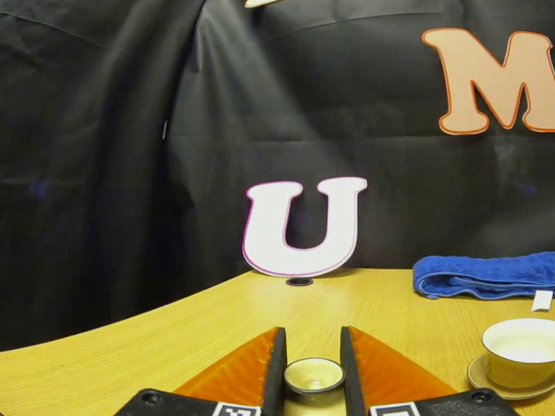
What's the range from the camera to the wooden table at pixel x=114, y=360?
A: 55.0 cm
B: 25.2 cm
C: 5.3 cm
D: 11.5 cm
-> B: 25.2 cm
What's the range from the camera to the folded blue towel at pixel x=499, y=274?
A: 27.7 cm
B: 40.4 cm
-> B: 40.4 cm
What's the range from the camera to the black cloth wall at pixel x=77, y=140?
A: 17.4 cm
B: 31.9 cm
C: 58.5 cm
-> C: 58.5 cm
What's the range from the camera to the small glazed lid at pixel x=314, y=375?
A: 10.0 cm
B: 6.3 cm
C: 4.0 cm
-> A: 10.0 cm
